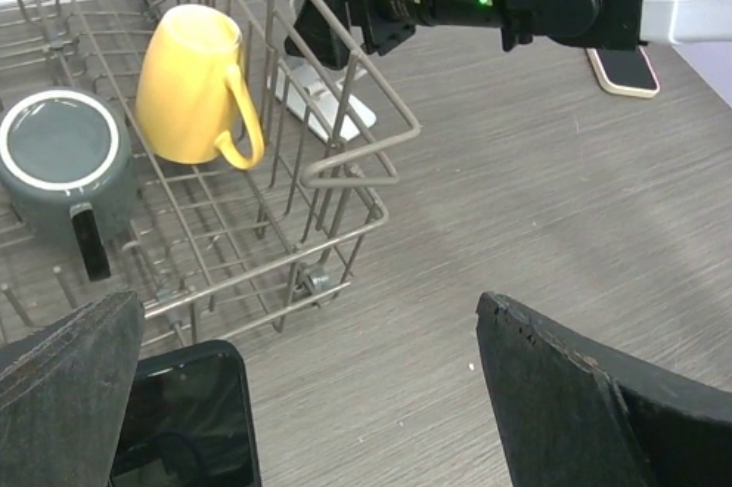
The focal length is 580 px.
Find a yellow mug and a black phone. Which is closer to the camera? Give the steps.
Yellow mug: at (191, 90), depth ≈ 41.7 cm
Black phone: at (623, 73), depth ≈ 70.5 cm
Depths: 41.7 < 70.5
Answer: yellow mug
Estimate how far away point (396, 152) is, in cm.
58.2
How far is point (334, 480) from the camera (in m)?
0.410
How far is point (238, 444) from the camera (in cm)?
29.4
